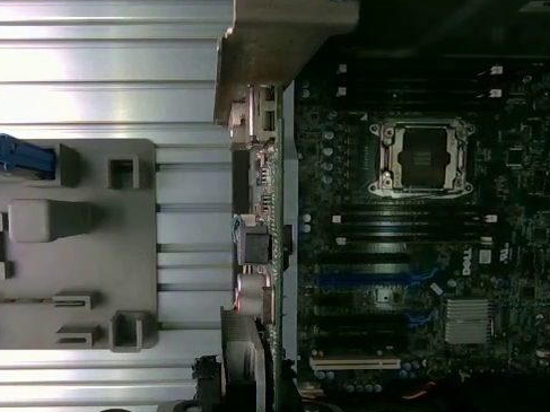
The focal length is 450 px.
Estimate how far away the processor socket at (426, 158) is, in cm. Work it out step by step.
Real size ≈ 8.3 cm
Opposite edges: (380, 158), (466, 158)
Apparent size = 466 - 380 = 86 px
Depth = focal length × real size / apparent size = 450 × 8.3 / 86 = 43.4 cm
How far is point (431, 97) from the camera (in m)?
0.415
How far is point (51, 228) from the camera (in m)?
0.300
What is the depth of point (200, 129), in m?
0.433
